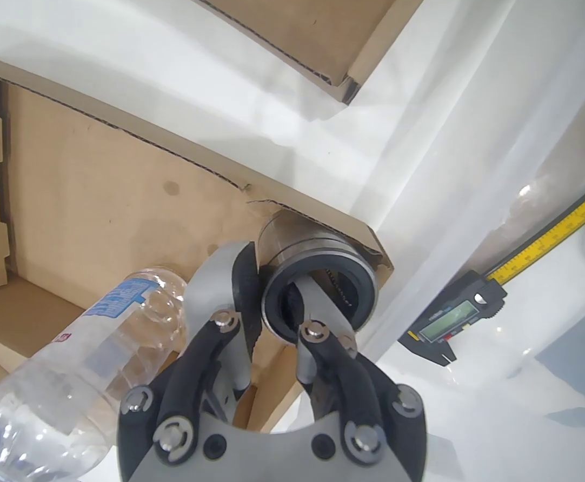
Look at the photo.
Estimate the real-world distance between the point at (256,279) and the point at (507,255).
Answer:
17.7 centimetres
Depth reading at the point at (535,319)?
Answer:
19.9 centimetres
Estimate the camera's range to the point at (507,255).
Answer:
18.4 centimetres
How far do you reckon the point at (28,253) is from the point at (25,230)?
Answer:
2.6 centimetres
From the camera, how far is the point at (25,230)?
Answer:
21.5 centimetres
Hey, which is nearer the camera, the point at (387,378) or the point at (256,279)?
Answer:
The point at (387,378)
